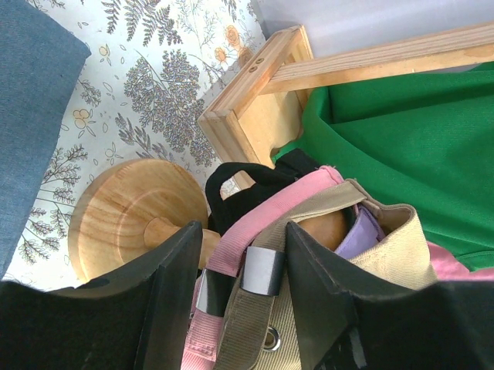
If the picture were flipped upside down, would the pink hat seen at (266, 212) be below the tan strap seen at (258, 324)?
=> yes
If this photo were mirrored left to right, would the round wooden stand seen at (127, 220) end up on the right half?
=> yes
